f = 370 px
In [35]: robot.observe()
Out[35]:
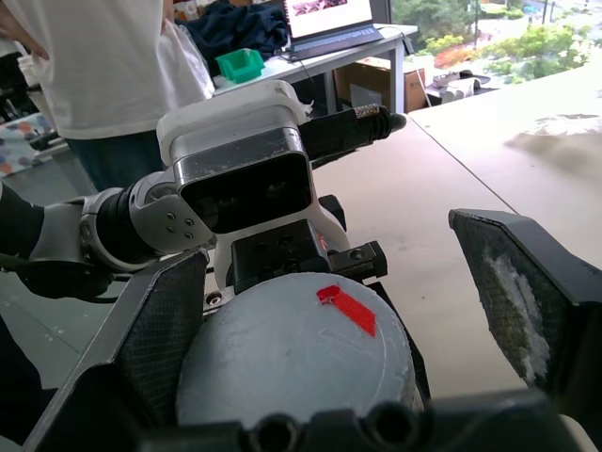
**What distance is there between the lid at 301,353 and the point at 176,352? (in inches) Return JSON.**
{"result_in": 1.1}

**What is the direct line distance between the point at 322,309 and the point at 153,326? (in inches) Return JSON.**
{"result_in": 1.4}

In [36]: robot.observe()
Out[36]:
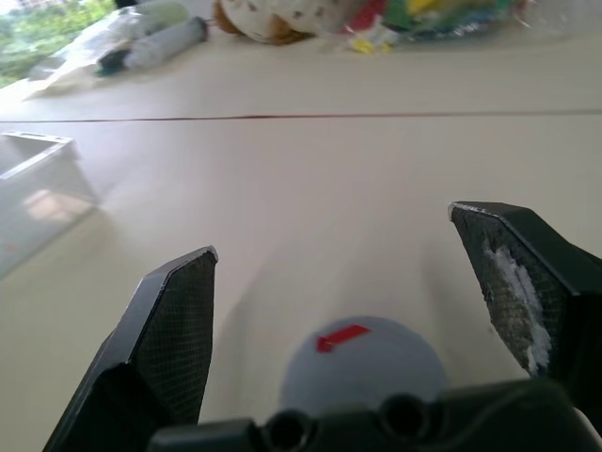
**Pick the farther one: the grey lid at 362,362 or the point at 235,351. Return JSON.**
{"result": "point at 235,351"}

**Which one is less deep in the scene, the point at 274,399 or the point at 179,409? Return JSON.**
{"result": "point at 179,409"}

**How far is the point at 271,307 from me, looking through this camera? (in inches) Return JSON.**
{"result_in": 4.7}

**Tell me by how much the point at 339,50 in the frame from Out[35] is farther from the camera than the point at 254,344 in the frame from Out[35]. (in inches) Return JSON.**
{"result_in": 45.9}

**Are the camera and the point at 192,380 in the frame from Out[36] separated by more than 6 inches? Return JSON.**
{"result": false}

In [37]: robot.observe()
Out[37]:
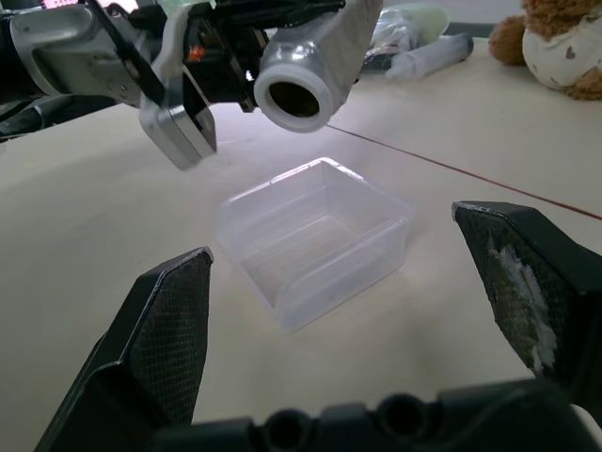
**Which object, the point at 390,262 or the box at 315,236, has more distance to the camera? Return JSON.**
{"result": "box at 315,236"}

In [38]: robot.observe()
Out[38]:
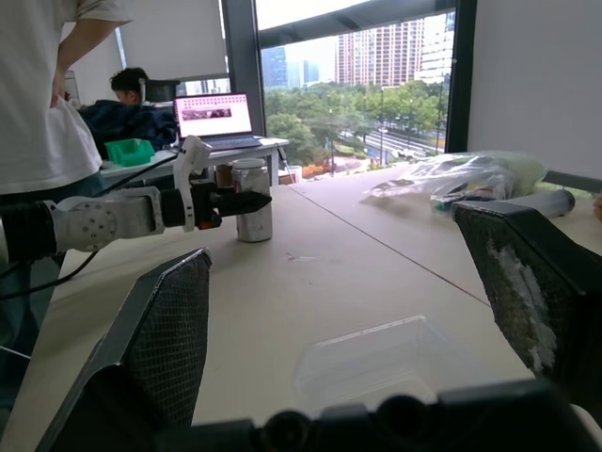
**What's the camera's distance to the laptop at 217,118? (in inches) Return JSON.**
{"result_in": 66.6}

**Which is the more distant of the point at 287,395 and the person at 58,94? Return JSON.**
{"result": "person at 58,94"}

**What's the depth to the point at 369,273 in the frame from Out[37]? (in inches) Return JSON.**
{"result_in": 8.6}

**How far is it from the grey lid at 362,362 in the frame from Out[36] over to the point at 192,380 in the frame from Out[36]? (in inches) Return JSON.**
{"result_in": 1.5}

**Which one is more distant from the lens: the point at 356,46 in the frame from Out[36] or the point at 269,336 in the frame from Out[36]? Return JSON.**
{"result": "point at 356,46 in the frame from Out[36]"}

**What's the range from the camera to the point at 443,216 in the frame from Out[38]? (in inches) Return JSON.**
{"result_in": 22.6}

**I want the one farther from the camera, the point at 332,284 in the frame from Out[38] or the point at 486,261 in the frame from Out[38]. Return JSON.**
{"result": "point at 332,284 in the frame from Out[38]"}

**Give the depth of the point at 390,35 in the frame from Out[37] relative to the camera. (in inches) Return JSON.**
{"result_in": 23.0}

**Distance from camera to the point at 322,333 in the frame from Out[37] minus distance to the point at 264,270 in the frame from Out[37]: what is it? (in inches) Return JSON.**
{"result_in": -2.0}

